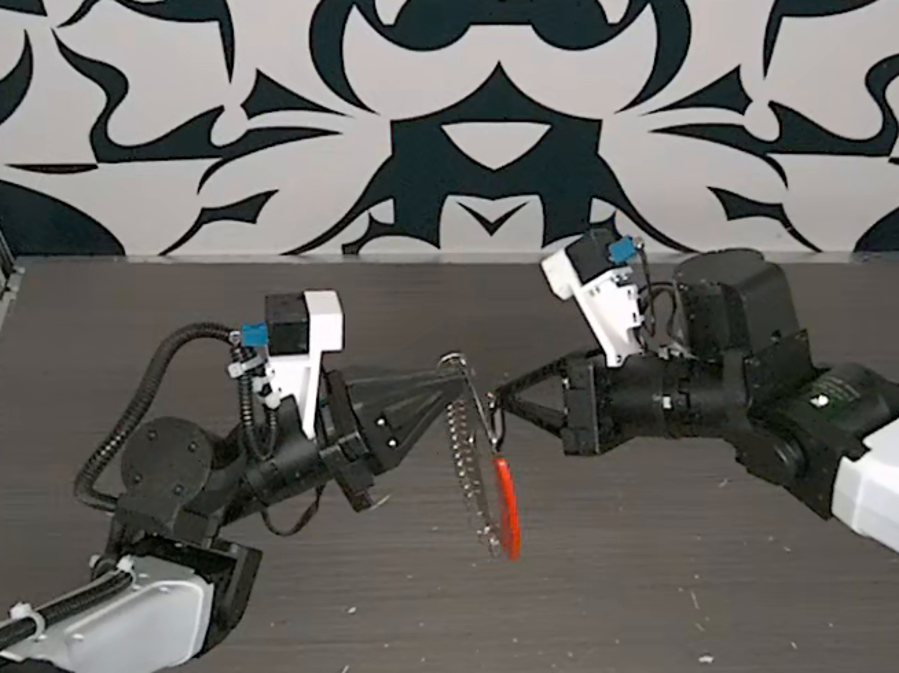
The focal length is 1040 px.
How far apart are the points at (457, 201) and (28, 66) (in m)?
0.486
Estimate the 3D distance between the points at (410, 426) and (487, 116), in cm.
52.4
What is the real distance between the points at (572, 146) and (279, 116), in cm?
32.7
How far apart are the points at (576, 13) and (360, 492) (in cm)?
59.6
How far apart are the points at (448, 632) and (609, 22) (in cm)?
62.3
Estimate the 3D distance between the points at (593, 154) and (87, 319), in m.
0.622
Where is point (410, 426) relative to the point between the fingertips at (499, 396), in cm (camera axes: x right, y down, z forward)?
-6.4, 1.9, -6.3
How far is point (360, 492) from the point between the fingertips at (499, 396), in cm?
14.6
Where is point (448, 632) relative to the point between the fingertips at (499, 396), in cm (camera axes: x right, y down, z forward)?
-3.8, 21.9, 16.5
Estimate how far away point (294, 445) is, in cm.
68.9
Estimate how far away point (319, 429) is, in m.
0.674
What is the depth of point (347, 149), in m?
1.169
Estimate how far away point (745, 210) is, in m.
1.252
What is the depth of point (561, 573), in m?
0.980
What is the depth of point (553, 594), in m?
0.974
